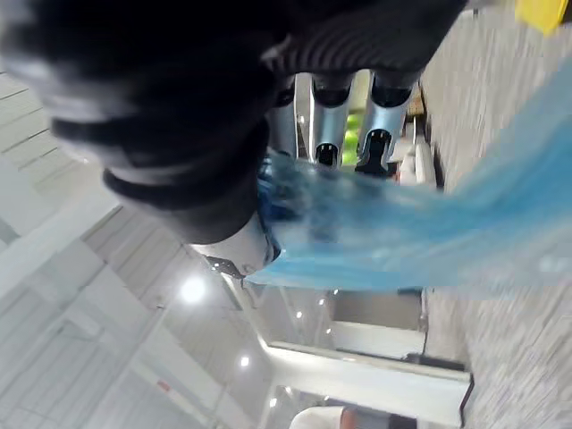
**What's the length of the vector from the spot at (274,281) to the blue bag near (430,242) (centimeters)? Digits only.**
6.7

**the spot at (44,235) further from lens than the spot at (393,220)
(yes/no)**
yes

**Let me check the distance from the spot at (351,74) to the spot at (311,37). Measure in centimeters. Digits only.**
2.9

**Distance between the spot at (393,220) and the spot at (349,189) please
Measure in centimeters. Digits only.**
1.7

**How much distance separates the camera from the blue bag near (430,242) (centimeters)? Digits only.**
9.0

